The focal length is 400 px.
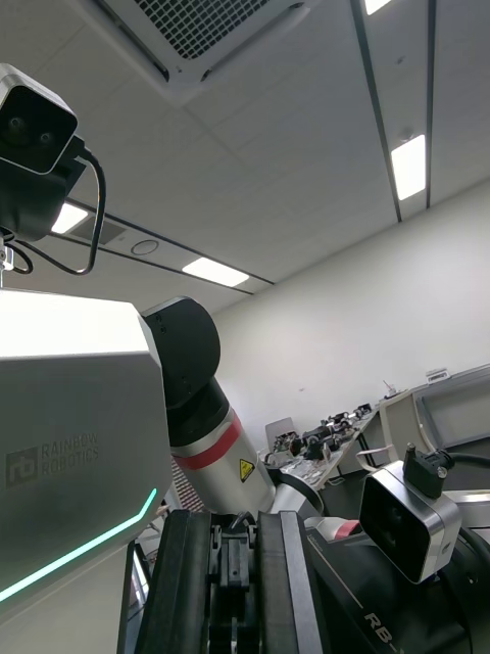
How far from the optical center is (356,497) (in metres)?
3.99

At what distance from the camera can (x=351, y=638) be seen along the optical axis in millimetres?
195

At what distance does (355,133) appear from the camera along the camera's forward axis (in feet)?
9.28

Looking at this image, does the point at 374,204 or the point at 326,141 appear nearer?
the point at 326,141

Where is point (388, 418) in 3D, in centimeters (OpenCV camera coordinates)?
(104.9, 63.6, 281.6)

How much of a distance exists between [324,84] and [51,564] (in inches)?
103.82

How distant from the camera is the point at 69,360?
21.6cm

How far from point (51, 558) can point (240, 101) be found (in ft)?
7.93

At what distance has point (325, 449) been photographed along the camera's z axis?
2891mm

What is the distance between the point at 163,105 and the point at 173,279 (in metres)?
2.42

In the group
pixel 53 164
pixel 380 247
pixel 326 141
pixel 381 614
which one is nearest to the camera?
pixel 381 614

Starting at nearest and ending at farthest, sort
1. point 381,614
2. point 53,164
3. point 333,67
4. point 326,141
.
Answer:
point 381,614
point 53,164
point 333,67
point 326,141

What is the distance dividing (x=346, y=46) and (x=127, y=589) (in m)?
2.52

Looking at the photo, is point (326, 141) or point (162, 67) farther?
point (326, 141)

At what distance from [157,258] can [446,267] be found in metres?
3.08

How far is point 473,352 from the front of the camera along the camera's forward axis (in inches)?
163.30

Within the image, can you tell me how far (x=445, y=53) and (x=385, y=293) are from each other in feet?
8.66

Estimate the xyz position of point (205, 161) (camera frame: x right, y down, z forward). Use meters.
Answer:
(-0.219, -1.081, 2.603)

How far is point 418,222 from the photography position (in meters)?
4.55

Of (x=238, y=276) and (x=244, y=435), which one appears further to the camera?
(x=238, y=276)

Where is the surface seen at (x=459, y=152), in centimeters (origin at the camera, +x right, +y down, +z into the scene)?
(199.1, -158.3, 358.5)

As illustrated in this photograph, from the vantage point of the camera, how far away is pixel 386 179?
361.5 centimetres

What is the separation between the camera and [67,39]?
1552 mm
